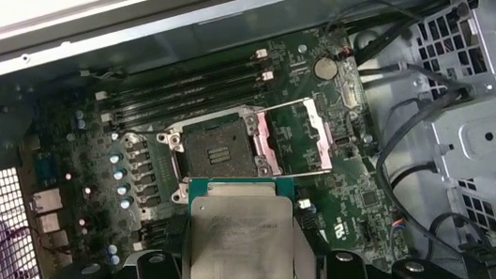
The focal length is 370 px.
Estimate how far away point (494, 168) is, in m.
0.253
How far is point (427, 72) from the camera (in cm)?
33.5
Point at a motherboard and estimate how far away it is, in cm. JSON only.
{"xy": [275, 107], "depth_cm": 34.0}
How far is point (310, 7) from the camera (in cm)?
27.0
